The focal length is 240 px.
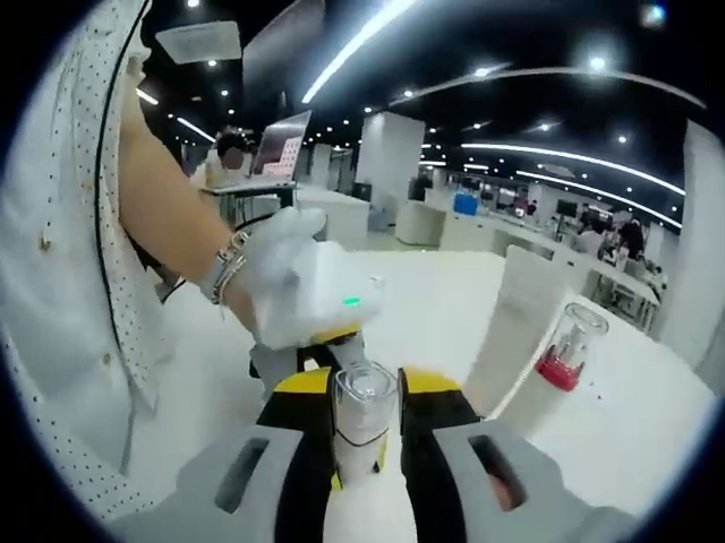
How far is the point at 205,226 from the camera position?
17.3 centimetres

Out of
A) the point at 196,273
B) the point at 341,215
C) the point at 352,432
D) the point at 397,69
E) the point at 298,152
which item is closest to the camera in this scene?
the point at 352,432

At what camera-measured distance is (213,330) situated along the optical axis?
0.970 ft

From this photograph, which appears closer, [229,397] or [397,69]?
[229,397]

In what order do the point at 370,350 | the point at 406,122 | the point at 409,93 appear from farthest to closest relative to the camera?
the point at 406,122 → the point at 409,93 → the point at 370,350

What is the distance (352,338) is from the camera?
180 millimetres

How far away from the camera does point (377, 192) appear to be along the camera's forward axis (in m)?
4.693

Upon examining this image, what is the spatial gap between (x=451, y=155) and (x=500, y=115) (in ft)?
6.368

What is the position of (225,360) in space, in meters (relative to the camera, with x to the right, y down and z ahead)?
(-0.179, 0.120, 0.251)

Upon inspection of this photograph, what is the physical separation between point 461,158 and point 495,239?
3.544 m

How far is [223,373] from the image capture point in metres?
0.230

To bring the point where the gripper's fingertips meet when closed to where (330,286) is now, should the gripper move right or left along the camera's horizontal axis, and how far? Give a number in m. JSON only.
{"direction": "left", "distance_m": 0.029}

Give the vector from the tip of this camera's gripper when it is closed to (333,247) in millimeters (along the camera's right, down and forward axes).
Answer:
(-29, -66, 1)

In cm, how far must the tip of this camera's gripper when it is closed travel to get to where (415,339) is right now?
25.5

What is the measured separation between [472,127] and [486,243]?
3.212 meters

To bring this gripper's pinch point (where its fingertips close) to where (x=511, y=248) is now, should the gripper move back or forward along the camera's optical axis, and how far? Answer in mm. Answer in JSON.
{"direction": "forward", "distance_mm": 36}

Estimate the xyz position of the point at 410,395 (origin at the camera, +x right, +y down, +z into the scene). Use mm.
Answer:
(17, 50, 83)

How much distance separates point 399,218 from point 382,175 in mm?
1204

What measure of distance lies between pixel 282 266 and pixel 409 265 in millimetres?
626

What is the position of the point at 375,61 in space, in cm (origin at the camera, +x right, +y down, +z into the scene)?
(13.4, -300.2, 254.5)

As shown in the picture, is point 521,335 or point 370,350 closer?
point 521,335

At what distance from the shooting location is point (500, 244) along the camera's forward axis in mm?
2456

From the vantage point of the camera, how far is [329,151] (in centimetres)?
519.0

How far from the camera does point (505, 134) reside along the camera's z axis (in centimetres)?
371.0

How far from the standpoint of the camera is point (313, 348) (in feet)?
0.568

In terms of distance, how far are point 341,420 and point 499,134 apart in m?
5.432

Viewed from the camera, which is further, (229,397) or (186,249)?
(229,397)
